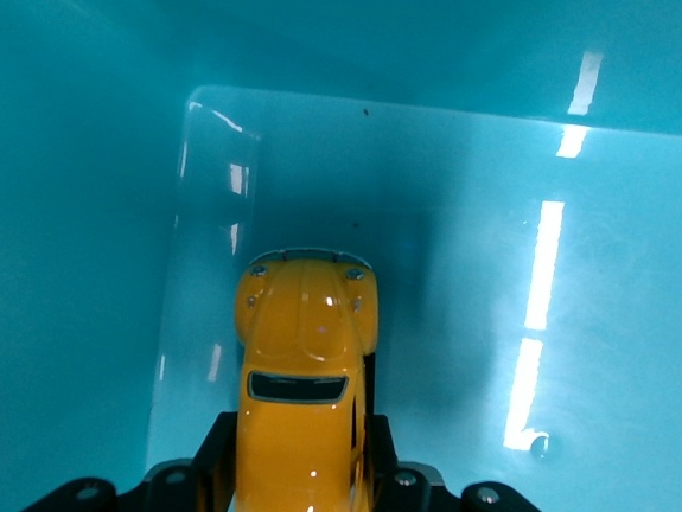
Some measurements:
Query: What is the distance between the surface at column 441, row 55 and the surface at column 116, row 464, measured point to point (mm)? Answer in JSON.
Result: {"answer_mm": 171}
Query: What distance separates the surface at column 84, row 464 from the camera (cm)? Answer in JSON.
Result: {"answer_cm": 15}
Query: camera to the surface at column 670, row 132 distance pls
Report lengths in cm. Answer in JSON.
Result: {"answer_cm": 14}
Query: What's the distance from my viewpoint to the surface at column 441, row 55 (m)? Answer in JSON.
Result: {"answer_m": 0.11}
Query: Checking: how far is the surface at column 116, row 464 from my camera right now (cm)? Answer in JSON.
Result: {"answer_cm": 16}
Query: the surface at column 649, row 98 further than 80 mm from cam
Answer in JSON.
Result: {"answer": true}
